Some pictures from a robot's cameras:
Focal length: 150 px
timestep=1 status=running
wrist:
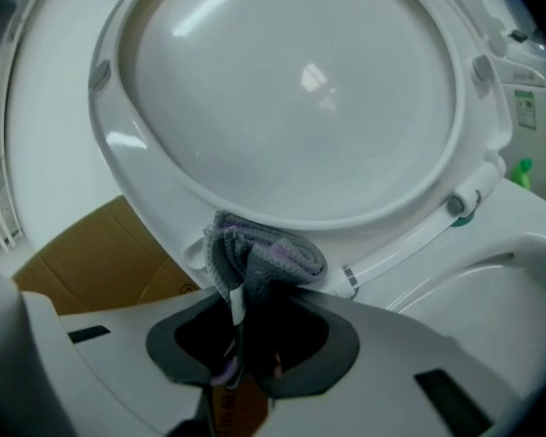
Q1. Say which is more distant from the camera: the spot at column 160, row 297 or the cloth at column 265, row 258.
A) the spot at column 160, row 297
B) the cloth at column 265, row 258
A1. A)

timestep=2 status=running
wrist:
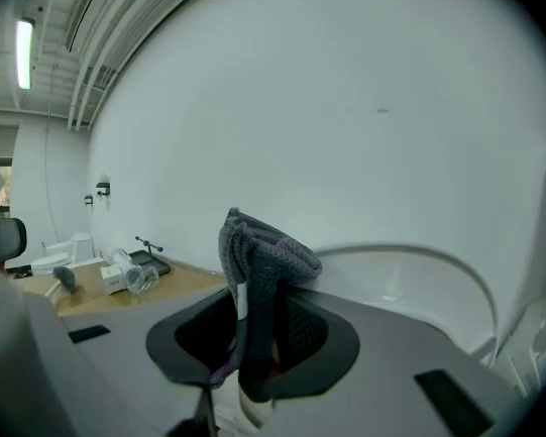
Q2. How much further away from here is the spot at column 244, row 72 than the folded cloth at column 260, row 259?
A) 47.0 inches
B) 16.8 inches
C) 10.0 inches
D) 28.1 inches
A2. C)

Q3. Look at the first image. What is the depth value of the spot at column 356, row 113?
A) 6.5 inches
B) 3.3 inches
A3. B)

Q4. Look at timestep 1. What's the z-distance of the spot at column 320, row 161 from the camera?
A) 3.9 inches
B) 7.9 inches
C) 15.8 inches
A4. A)

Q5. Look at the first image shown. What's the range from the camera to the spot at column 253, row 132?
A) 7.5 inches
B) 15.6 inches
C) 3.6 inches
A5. C)

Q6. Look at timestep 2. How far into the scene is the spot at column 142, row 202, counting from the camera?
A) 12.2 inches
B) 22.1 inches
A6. B)

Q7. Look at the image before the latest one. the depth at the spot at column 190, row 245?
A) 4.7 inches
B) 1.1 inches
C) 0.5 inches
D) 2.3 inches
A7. A)

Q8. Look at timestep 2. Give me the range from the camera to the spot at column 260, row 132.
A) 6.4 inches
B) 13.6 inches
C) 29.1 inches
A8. B)

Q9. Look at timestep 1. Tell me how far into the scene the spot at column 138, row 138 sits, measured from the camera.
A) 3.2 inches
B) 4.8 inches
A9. A)

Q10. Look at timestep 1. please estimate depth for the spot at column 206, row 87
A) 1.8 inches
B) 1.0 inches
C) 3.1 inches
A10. C)

